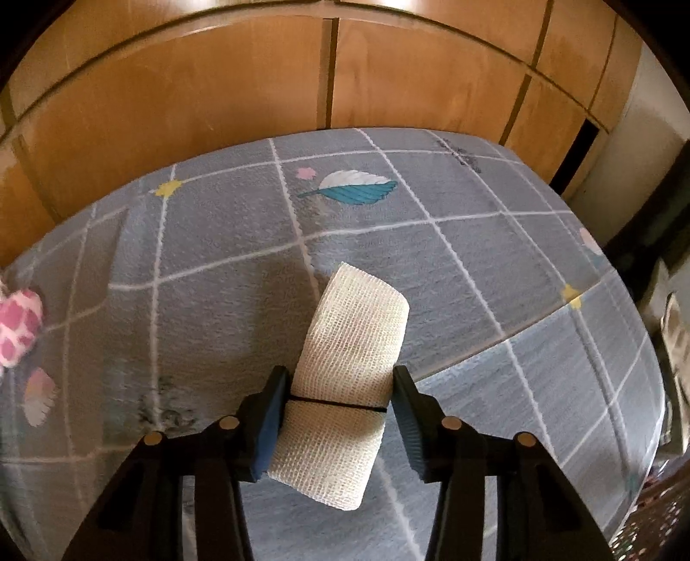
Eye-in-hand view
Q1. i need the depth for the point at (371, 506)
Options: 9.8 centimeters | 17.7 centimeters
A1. 9.8 centimeters

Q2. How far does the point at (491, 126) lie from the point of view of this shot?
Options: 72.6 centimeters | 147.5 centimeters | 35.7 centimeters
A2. 35.7 centimeters

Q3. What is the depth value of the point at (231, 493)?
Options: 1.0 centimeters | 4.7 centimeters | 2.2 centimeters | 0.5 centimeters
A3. 4.7 centimeters

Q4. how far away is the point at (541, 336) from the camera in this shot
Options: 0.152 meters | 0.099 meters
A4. 0.152 meters

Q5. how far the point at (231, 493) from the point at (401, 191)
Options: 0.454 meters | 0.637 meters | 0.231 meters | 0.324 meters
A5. 0.231 meters

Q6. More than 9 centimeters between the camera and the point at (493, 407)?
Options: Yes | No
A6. Yes

